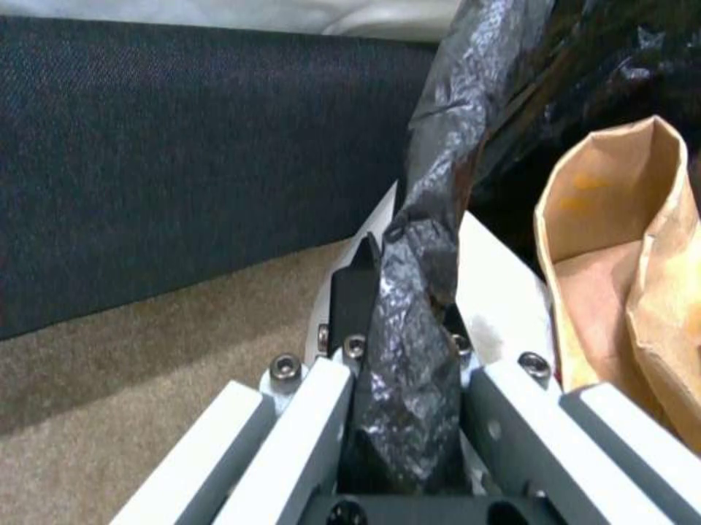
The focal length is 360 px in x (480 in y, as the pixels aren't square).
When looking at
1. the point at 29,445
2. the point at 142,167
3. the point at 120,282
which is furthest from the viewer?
the point at 29,445

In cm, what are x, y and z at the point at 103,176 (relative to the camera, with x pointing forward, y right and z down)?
(14.7, -10.1, -2.6)

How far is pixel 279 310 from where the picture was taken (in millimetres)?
463

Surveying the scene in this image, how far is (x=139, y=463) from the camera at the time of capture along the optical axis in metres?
0.348

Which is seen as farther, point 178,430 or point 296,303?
point 296,303

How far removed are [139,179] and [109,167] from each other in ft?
0.041

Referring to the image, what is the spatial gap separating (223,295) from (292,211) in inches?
9.81

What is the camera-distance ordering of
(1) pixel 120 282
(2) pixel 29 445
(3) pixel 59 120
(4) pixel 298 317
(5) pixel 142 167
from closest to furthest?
1. (3) pixel 59 120
2. (5) pixel 142 167
3. (1) pixel 120 282
4. (2) pixel 29 445
5. (4) pixel 298 317

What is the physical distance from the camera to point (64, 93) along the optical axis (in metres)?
0.119

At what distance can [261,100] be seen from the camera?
0.158 metres

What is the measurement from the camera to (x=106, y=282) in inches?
7.66

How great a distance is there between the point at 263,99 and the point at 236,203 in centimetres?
5.6

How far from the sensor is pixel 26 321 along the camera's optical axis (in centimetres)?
18.7

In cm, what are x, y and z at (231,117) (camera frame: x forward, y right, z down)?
(15.6, -5.1, -4.7)

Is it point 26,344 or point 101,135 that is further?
point 26,344

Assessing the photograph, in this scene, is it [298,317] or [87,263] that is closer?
[87,263]

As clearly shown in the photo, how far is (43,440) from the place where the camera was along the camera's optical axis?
0.327 metres

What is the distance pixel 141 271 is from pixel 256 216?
0.068m

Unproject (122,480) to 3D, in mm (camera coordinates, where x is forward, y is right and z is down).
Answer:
(339, -216, 159)

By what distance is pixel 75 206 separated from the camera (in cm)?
15.1

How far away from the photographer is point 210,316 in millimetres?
427

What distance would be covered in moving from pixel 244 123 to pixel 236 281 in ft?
1.032

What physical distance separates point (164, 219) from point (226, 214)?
3.2 centimetres
